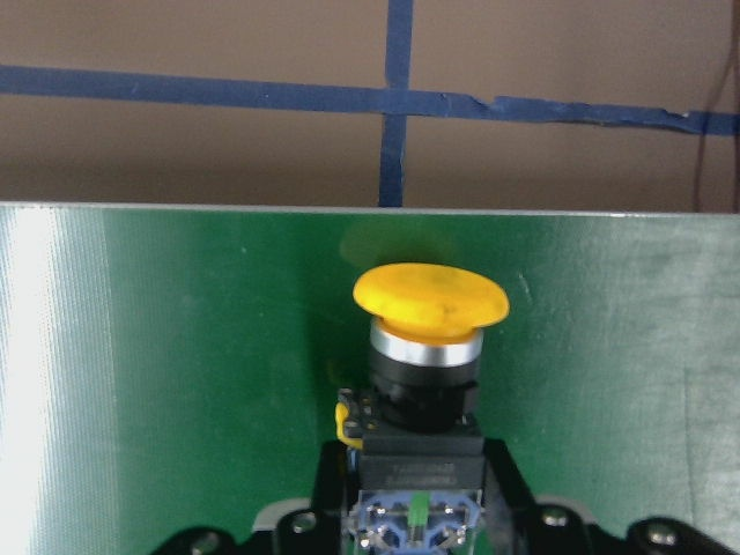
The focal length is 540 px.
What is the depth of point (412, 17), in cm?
21.6
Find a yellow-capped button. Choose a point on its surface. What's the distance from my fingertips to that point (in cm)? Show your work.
Where the fingertips would meet: pixel (411, 471), depth ≈ 16.0 cm
Yellow-capped button: pixel (424, 303), depth ≈ 13.7 cm
Forward = object depth - fingertip depth = 13.7 - 16.0 = -2.3 cm
Right of the fingertips ≈ 0.2 cm
Down from the fingertips ≈ -5.1 cm
Straight-line distance = √(forward² + right² + down²) = √((-2.3)² + 0.2² + (-5.1)²) = 5.6 cm
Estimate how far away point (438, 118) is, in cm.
22.4
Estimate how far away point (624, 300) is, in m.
0.174
